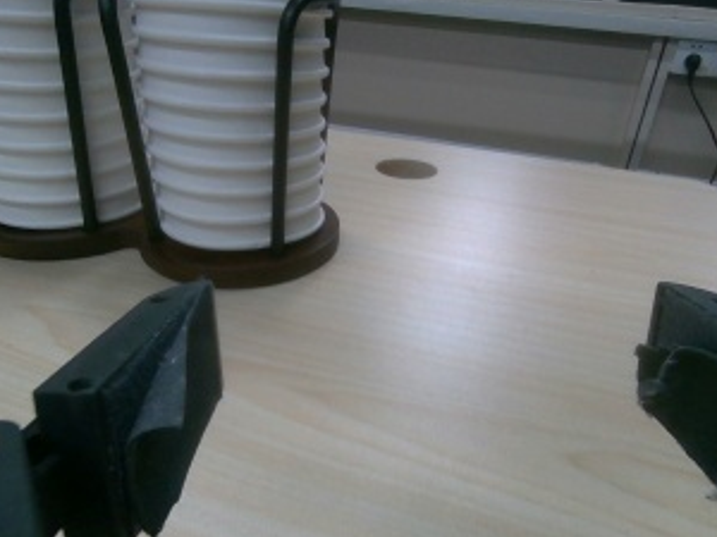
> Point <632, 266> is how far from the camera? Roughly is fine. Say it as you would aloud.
two hundred seventy-three millimetres
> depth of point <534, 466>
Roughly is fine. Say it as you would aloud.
one hundred fifty-nine millimetres
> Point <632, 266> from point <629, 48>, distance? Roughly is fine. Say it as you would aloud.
one thousand three hundred sixty-seven millimetres
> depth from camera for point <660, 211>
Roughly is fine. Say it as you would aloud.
three hundred forty-four millimetres
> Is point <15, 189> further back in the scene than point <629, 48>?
no
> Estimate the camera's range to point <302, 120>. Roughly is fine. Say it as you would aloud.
two hundred thirty-three millimetres
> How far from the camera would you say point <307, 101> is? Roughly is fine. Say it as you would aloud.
two hundred thirty-three millimetres
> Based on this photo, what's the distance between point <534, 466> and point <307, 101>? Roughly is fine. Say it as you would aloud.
one hundred seventy-three millimetres
